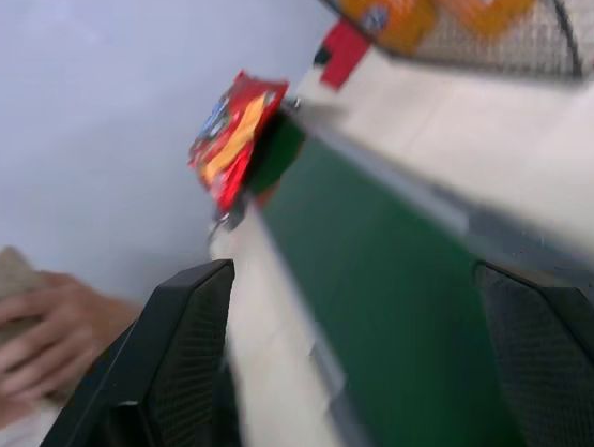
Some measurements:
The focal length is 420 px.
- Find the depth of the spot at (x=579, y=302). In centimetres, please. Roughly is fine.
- It's roughly 7 cm from the lens.
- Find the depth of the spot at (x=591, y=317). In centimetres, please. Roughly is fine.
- It's roughly 7 cm from the lens.
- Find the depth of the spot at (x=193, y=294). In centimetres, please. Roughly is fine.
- It's roughly 8 cm from the lens.
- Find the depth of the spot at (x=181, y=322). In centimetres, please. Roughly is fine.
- It's roughly 7 cm from the lens.
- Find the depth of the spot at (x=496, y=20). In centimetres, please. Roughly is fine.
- It's roughly 31 cm from the lens.
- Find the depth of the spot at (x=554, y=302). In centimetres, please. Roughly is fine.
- It's roughly 7 cm from the lens.
